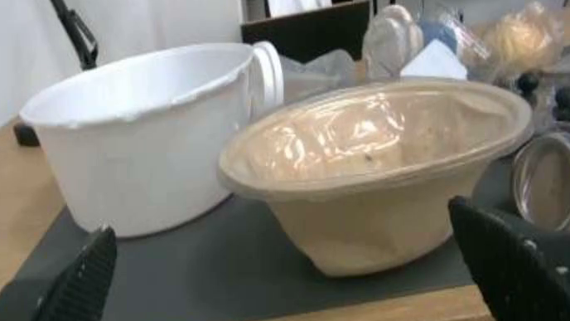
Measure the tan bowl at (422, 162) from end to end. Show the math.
True size ≈ 15.7 cm
Edge pixels: (270, 206), (531, 131)
Size in pixels = √((531 - 270)² + (206 - 131)²) = 272 px
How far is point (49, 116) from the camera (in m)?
0.39
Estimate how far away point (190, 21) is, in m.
0.76
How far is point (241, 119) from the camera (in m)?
0.36
